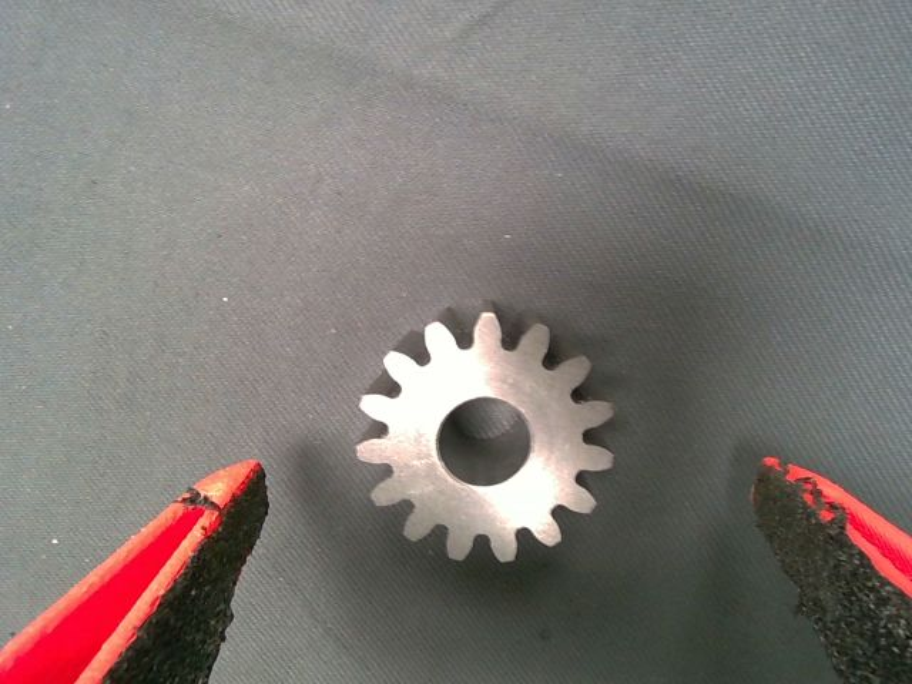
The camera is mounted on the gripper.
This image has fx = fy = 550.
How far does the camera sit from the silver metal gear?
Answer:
Around 9.5 centimeters.
